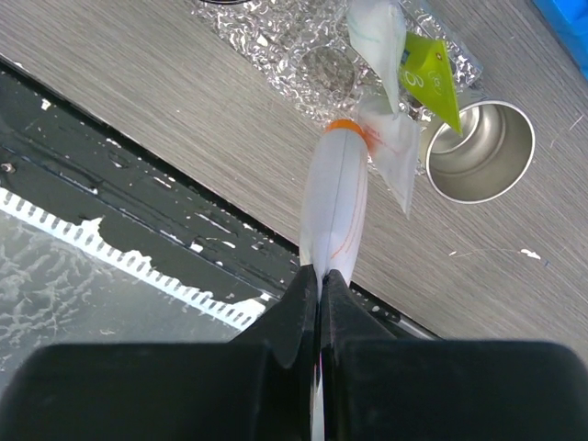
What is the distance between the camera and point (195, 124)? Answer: 351 mm
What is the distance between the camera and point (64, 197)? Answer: 386 mm
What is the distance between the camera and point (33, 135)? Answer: 358 mm
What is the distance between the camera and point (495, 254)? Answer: 422 mm
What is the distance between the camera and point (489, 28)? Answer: 305 mm
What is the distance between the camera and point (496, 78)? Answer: 324 mm
